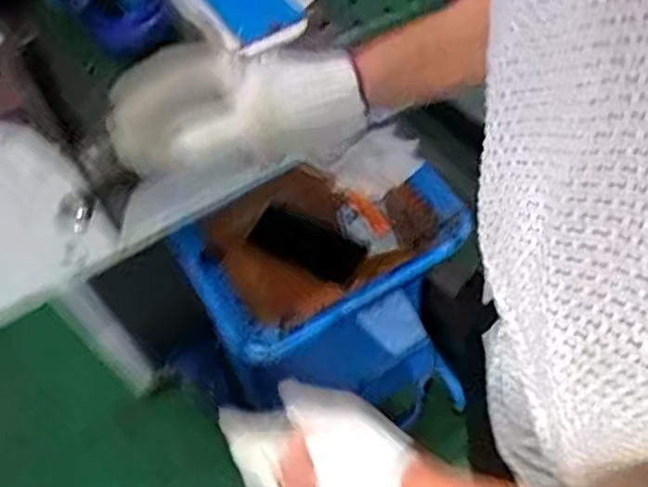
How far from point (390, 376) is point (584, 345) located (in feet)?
3.19

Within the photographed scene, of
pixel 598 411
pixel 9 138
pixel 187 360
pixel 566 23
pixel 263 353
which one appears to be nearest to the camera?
pixel 566 23

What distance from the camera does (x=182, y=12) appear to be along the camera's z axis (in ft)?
2.10

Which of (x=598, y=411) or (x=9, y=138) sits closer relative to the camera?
(x=598, y=411)

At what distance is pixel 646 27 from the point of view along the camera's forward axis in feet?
0.78

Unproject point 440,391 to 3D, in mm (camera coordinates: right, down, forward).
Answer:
(232, 295, 1328)

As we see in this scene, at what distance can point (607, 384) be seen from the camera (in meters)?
0.30

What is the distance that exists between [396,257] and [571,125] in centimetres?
60.0

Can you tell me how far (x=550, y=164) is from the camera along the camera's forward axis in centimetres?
32.8

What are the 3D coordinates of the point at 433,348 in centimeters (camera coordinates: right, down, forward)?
(21.1, 20.4, 129.0)

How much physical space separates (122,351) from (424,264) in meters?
0.71

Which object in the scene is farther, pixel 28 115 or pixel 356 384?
pixel 356 384

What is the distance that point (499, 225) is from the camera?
15.21 inches

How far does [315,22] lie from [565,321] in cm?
36.7

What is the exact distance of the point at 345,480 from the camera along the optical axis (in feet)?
1.53

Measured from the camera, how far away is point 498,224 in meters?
0.39

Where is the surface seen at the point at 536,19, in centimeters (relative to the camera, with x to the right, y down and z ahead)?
(9.5, -10.0, 29.8)

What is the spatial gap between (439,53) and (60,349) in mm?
936

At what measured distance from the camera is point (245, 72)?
1.483 ft

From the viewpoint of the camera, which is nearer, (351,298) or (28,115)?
(28,115)

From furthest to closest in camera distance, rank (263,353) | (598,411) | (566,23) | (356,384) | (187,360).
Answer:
(187,360) → (356,384) → (263,353) → (598,411) → (566,23)

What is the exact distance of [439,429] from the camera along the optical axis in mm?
1334

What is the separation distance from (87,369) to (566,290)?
44.59 inches
